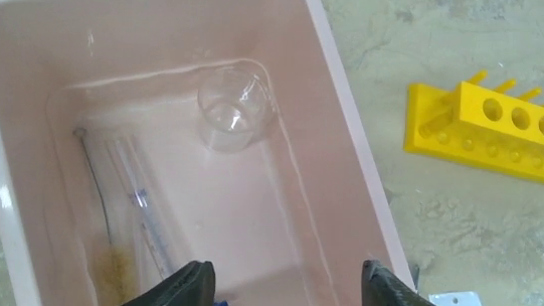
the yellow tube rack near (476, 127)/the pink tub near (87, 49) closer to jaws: The pink tub
